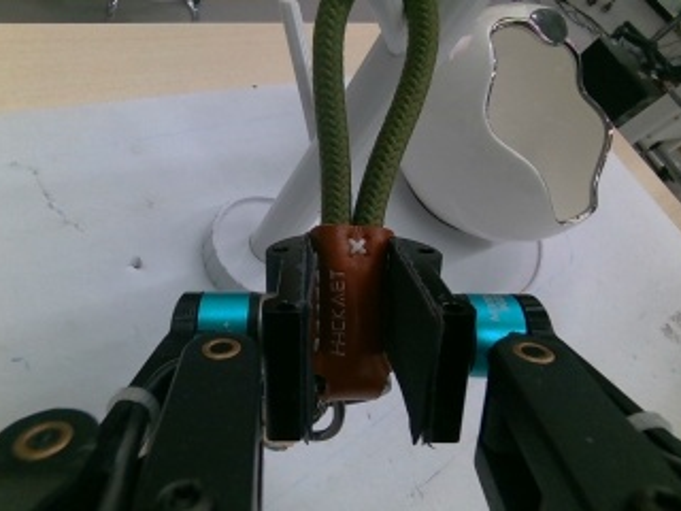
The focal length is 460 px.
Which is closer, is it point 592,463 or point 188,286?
point 592,463

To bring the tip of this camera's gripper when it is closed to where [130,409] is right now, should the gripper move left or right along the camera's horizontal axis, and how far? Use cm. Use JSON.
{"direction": "left", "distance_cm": 2.9}

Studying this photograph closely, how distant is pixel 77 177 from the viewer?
203 mm

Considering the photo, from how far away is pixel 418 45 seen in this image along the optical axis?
0.10 meters

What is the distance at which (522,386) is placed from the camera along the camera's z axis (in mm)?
63

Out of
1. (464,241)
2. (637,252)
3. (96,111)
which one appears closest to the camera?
(96,111)

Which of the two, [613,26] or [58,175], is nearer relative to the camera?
[58,175]

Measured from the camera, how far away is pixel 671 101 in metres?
1.75

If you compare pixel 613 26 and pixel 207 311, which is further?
pixel 613 26

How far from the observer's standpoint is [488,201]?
0.24 m

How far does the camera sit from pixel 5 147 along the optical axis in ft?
0.63

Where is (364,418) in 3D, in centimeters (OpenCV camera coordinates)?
(1.1, 7.6, 21.7)

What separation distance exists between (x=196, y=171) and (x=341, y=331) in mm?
176

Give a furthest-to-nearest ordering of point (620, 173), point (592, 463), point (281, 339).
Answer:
point (620, 173), point (281, 339), point (592, 463)

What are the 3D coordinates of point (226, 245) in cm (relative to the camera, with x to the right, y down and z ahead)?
(-5.3, -0.4, 20.9)

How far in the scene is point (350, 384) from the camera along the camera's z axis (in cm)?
9.5

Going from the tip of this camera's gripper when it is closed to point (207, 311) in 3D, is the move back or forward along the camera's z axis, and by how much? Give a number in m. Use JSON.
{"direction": "back", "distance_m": 0.031}

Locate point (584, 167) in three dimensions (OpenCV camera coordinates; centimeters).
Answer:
(14.9, -5.4, 29.5)

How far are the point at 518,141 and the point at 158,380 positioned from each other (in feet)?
0.99

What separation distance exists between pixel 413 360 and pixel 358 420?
0.476 ft

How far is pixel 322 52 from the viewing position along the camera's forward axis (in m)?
0.09

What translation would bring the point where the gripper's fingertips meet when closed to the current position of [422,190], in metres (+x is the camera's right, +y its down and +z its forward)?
(0.045, -0.044, 0.154)

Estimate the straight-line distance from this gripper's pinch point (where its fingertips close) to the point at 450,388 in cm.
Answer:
4.3

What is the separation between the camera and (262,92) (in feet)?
0.96

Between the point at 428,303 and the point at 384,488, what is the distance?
159 mm

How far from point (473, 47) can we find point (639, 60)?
3578 millimetres

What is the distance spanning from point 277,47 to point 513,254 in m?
0.23
